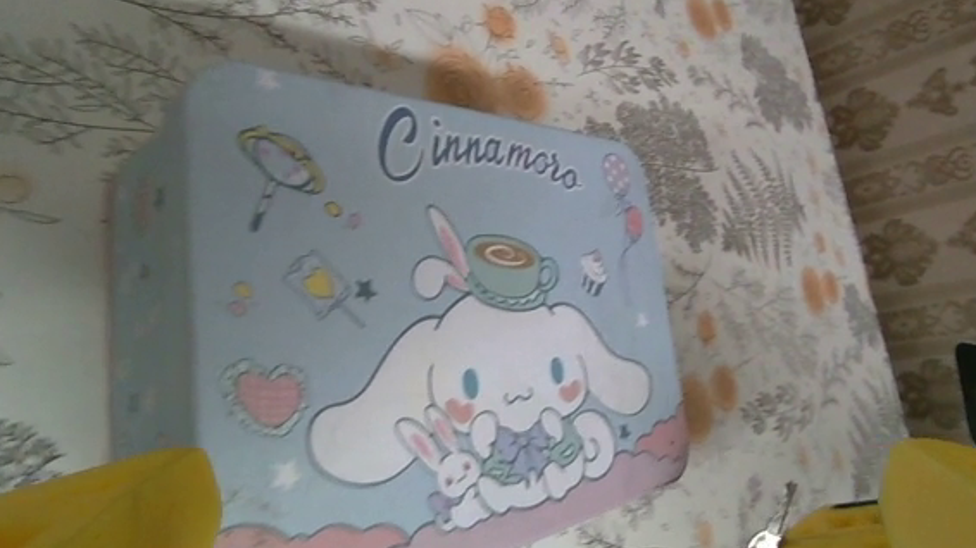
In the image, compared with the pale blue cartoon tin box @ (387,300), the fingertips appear lower.
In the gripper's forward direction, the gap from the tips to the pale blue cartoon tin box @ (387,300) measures 8 centimeters.
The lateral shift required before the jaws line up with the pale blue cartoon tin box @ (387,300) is 4 centimeters to the left.
